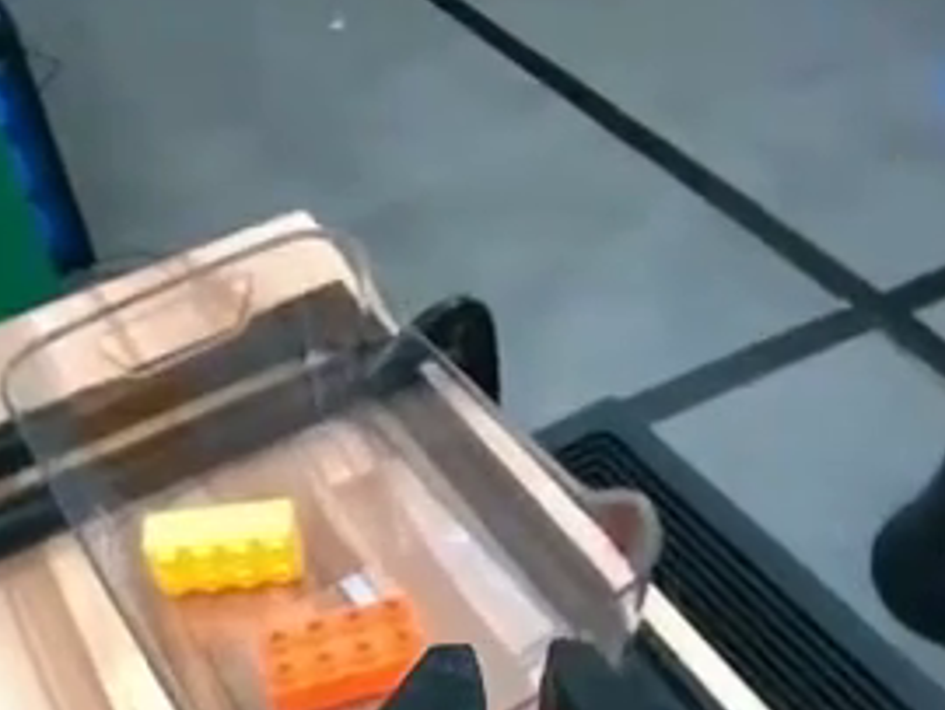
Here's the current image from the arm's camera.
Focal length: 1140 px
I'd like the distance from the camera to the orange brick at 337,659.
449 mm.
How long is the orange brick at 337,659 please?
63 mm.
